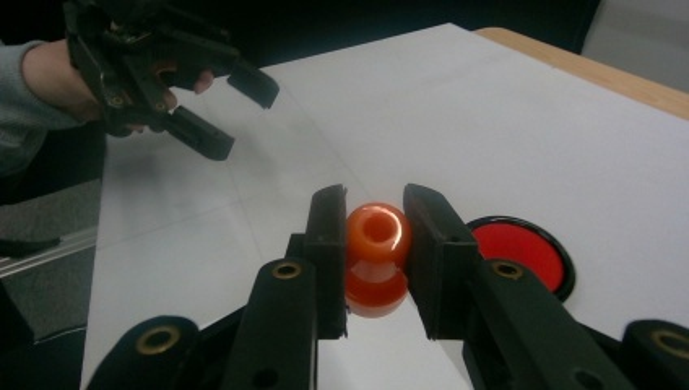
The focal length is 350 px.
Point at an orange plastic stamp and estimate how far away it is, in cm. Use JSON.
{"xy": [379, 231], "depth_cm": 9.2}
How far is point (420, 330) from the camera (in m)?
0.193
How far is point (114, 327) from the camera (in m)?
0.206
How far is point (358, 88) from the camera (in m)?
0.408
